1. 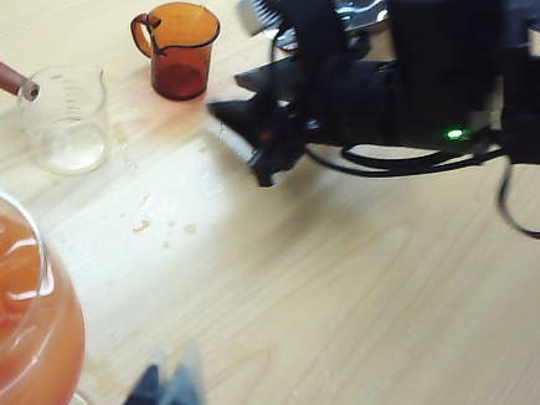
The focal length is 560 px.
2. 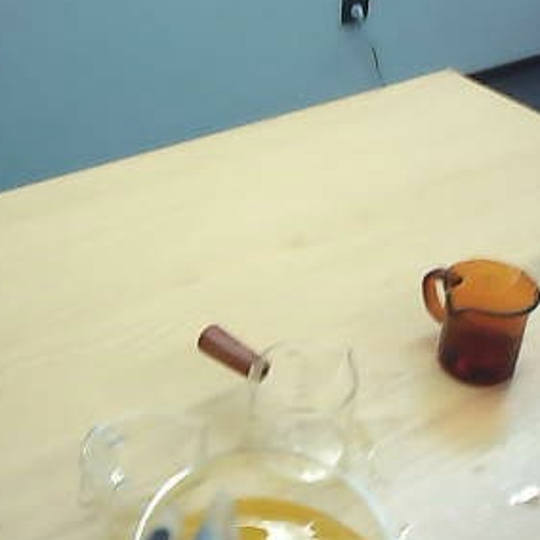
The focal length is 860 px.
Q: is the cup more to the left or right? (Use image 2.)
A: right
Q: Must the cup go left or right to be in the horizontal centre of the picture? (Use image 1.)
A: right
